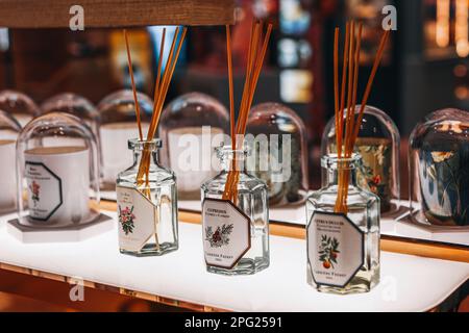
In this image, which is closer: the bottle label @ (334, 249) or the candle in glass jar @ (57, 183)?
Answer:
the bottle label
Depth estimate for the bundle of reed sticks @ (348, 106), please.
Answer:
around 3.8 ft
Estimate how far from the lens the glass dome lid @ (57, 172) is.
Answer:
around 4.5 ft
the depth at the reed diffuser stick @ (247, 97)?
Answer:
around 4.0 ft
